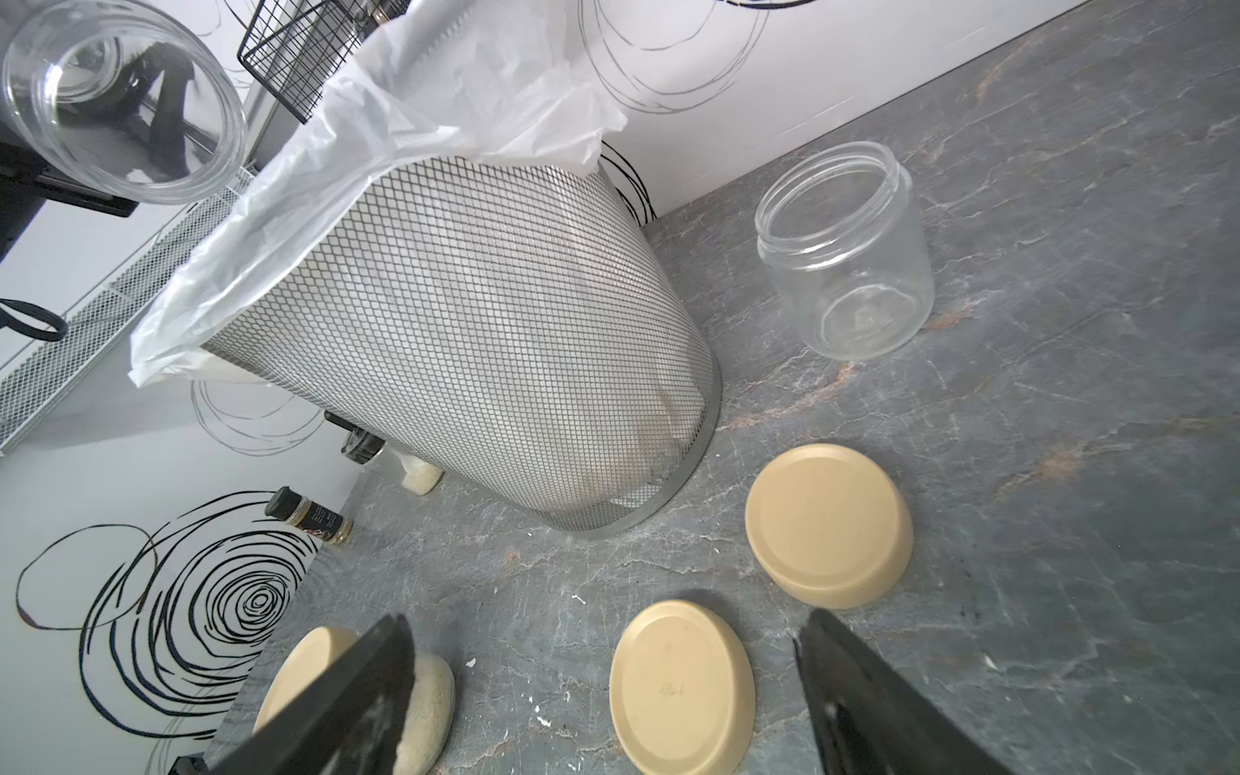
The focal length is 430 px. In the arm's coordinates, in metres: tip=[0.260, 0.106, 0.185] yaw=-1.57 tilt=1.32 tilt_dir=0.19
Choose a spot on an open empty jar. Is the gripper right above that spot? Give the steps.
Open empty jar: at (846, 268)
Spot straight below the gripper: (845, 752)
Error right in the picture ≈ 0.091 m
Error up in the picture ≈ 0.180 m
Picture right, in the arm's axes = (cos(yaw), sin(yaw)) = (cos(-1.57), sin(-1.57)) = (0.001, -1.000)
Picture up, in the arm's axes = (-sin(yaw), cos(yaw)) = (1.000, 0.001)
Move = error right * picture right + error up * picture up = 0.091 * (0.001, -1.000) + 0.180 * (1.000, 0.001) = (0.180, -0.091) m
Goal = tip + move = (0.260, 0.106) + (0.180, -0.091) = (0.440, 0.015) m
Distance to move = sqrt(0.180^2 + (-0.091)^2) = 0.202 m
Lined up (within 0.02 m)? 0.202 >= 0.02, so no
